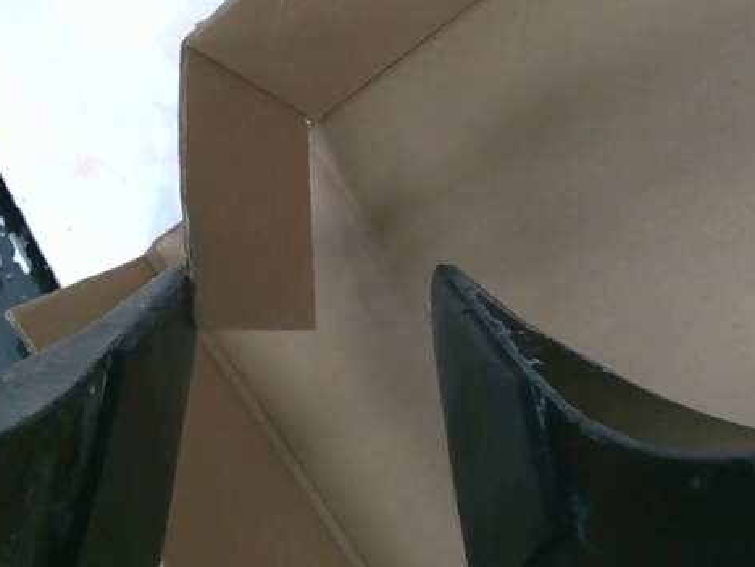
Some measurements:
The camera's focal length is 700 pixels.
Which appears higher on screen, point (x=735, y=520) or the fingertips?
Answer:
the fingertips
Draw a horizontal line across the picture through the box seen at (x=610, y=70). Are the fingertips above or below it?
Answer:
below
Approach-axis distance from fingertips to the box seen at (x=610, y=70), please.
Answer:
5.5 centimetres
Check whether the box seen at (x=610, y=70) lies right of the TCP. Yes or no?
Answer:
yes
